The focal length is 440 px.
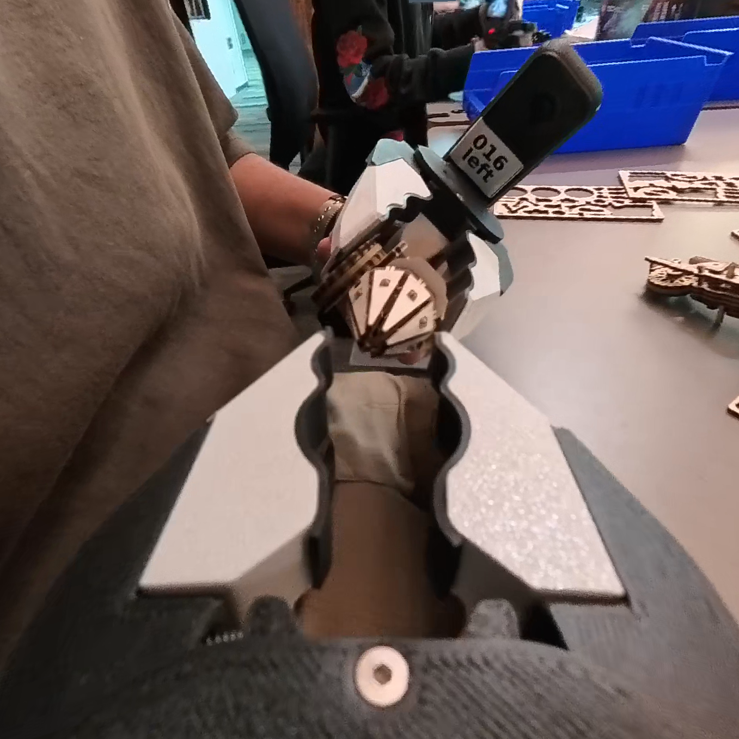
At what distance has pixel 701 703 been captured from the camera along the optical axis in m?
0.049

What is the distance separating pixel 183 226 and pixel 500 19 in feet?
3.034

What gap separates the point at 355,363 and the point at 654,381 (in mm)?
198

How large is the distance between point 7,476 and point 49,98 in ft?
0.445

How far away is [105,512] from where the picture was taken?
0.589 ft

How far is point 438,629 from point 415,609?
1.9 centimetres

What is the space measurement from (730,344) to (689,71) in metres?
0.453

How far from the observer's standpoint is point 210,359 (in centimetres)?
25.1

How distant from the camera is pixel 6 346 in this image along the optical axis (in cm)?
13.7

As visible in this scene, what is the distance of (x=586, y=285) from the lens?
354mm

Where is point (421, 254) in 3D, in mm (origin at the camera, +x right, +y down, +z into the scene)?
(30, -65, 248)

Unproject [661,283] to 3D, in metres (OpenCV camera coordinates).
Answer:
(0.218, -0.064, 0.319)

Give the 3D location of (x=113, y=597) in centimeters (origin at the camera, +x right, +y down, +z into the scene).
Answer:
(-3.6, 3.2, 6.2)

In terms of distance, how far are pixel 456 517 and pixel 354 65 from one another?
1037mm

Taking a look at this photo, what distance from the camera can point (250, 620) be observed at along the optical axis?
2.30 inches

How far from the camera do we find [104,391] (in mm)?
171

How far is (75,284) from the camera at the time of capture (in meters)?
0.163

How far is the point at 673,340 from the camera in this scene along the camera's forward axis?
29.4cm

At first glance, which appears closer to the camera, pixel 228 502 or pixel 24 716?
pixel 24 716
